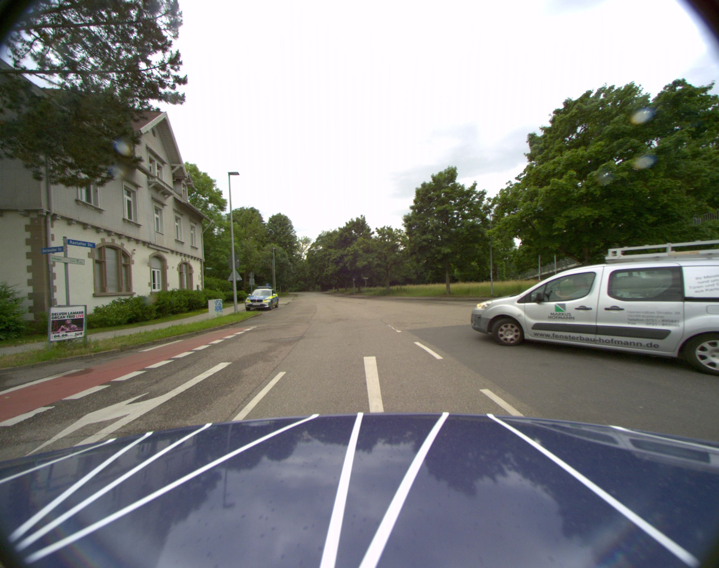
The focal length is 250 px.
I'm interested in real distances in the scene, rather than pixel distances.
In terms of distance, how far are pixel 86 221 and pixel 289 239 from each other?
5124cm

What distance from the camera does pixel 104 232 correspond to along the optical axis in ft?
42.0

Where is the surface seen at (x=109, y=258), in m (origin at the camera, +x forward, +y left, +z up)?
(13.47, 13.38, 1.51)

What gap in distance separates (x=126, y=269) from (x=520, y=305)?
19359mm

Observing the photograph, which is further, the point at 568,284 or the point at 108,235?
the point at 108,235

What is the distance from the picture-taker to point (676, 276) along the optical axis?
387 cm

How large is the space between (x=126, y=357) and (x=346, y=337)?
6.06 metres

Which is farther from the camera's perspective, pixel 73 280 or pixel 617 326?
pixel 73 280

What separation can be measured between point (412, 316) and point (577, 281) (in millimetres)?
7850

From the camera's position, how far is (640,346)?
13.2 ft

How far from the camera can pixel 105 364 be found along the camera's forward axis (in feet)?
20.4

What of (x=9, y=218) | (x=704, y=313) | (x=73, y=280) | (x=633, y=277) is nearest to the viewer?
(x=704, y=313)

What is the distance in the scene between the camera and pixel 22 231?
9.60 m

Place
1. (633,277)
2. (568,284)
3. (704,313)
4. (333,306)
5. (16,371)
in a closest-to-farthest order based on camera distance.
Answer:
(704,313) → (633,277) → (568,284) → (16,371) → (333,306)

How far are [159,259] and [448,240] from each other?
76.1ft

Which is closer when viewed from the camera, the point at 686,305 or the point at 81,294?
the point at 686,305

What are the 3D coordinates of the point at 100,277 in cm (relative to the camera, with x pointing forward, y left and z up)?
(1271, 1312, 49)

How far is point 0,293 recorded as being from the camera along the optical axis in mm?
8822

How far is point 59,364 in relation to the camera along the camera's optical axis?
6.14 metres

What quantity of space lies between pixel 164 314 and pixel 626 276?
18231 mm

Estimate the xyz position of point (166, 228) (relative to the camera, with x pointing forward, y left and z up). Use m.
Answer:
(18.76, 14.46, 4.32)

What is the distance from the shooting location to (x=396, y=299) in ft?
90.5

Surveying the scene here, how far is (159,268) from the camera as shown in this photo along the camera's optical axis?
1833 centimetres
